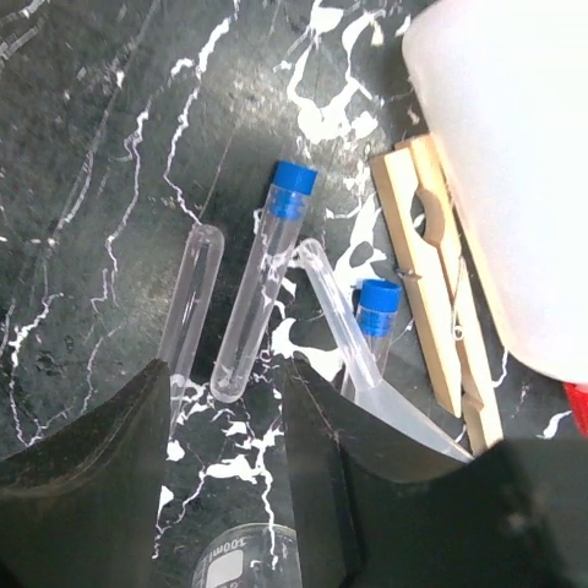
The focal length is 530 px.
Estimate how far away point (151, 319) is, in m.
0.189
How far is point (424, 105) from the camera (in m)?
0.145
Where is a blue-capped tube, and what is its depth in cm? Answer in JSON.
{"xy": [294, 178], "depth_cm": 16.4}
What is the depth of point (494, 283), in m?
0.151
